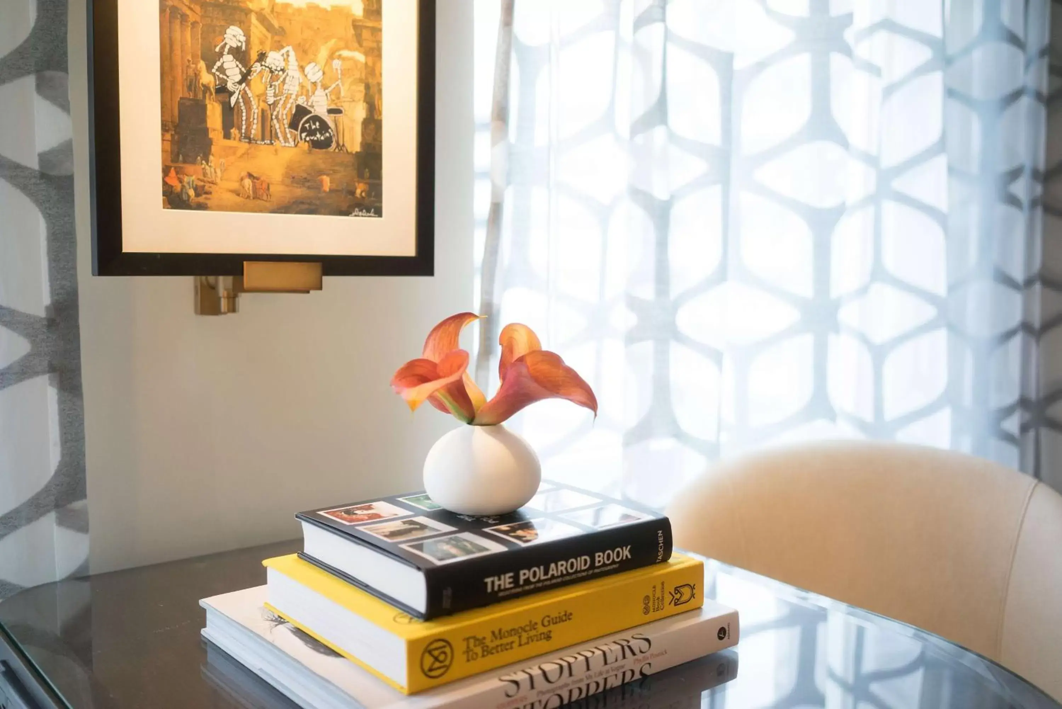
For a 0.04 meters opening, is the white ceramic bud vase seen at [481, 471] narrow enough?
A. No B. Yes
A
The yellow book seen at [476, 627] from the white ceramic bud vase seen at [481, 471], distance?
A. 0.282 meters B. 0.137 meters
B
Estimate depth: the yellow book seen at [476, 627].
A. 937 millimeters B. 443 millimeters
A
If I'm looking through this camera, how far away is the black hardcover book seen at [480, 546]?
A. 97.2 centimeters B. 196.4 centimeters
A
